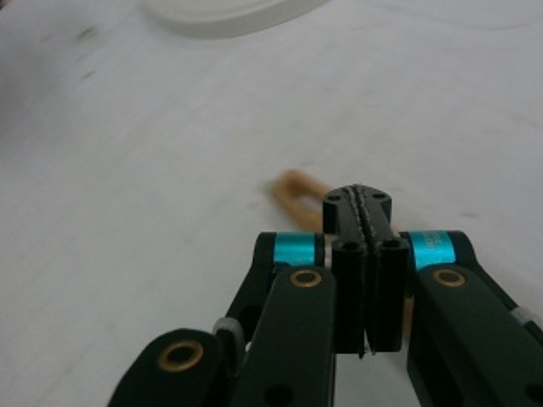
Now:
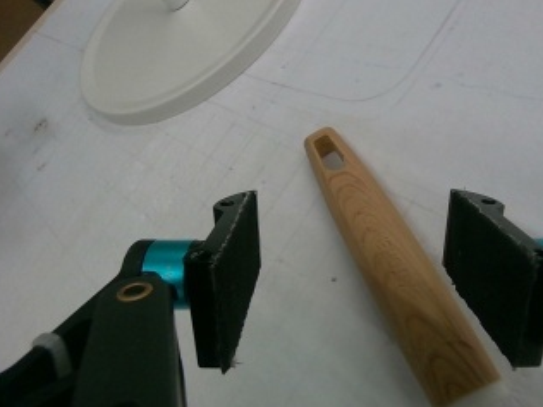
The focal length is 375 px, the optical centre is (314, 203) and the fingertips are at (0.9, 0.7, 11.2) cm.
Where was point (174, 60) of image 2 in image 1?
out of view
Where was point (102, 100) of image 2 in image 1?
[169, 7]
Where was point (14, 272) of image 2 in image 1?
[53, 179]
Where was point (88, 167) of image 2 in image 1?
[146, 78]
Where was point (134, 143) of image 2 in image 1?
[205, 57]
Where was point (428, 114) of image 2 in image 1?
out of view
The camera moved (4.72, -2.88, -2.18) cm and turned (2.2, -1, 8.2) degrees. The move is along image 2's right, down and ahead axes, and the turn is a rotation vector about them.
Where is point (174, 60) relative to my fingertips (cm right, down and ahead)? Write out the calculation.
Same point in image 1: out of view, so can't triangulate
Estimated depth ≈ 25.1 cm
Right of the camera = (x − centre x) × depth / focal length = (174 − 314) × 25.1 / 375 = -9.4 cm
Down from the camera = (y − centre y) × depth / focal length = (60 − 203) × 25.1 / 375 = -9.6 cm
From the fingertips = (right, down, depth) − fingertips = (-9.4, -9.6, 25.1) − (0.9, 0.7, 11.2) = (-10.3, -10.3, 13.9) cm
Between the fingers? no
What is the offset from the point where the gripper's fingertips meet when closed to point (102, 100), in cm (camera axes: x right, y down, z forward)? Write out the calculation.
Same point in image 1: (169, 7)
Lens distortion: small
Corrected for the turn = (169, 7) rotated by (-2.2, 1, -8.2) degrees = (154, 48)
Parallax in x = 154 − 102 = 52 px
Pixels from centre = 154 − 314 = -160 px
Depth = (focal length × move right − pixels from centre × move ahead) / parallax = (375 × 4.72 − (-160) × (-2.18)) / 52 = (1770 − 348.8) / 52 = 1421.2 / 52 = 27.3 cm
Right of the camera ≈ -15.6 cm
Down from the camera ≈ -7.6 cm
From the fingertips = (right, down, depth) − fingertips = (-15.6, -7.6, 27.3) − (0.9, 0.7, 11.2) = (-16.5, -8.3, 16.1) cm
Between the fingers? no
